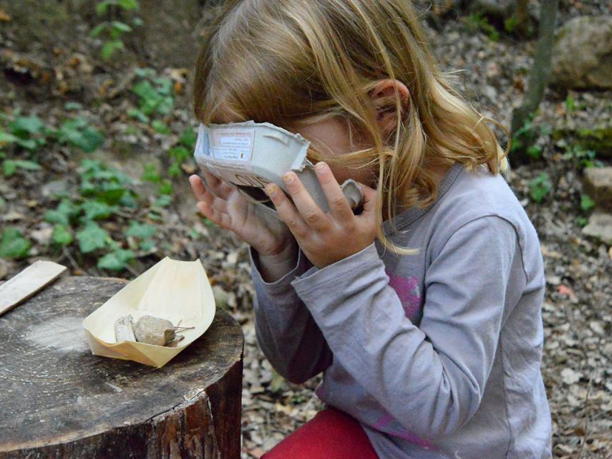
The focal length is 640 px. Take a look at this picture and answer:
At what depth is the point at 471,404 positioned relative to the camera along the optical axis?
127cm

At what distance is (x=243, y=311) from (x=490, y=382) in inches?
73.8

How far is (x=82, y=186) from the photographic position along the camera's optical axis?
3491 mm

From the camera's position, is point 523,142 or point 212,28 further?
point 523,142

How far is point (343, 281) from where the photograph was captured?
1.29 m

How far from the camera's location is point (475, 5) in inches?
261

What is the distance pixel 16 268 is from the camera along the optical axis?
119 inches

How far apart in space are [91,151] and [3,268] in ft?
3.44

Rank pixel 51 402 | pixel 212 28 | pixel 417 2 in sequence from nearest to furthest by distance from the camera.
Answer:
pixel 51 402 → pixel 212 28 → pixel 417 2

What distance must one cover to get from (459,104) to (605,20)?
16.8 ft

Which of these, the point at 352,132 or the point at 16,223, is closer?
the point at 352,132

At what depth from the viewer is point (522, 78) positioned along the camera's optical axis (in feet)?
19.3

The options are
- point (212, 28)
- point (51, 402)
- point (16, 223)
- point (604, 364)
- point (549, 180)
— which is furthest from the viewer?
point (549, 180)

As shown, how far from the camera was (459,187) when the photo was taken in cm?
139

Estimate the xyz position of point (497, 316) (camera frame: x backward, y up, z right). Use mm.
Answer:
(-1282, -175, 382)

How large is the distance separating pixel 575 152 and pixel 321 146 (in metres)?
3.75

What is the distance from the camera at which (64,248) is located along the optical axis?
3132 millimetres

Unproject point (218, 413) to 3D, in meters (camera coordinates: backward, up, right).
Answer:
(-1.35, -0.39, -0.18)

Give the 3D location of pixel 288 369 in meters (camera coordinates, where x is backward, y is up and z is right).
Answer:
(-1.79, -0.39, -0.05)

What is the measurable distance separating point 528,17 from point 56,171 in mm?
5137

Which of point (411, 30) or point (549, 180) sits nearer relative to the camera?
point (411, 30)

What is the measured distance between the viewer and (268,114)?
131 centimetres

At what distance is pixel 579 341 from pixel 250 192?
2.09m
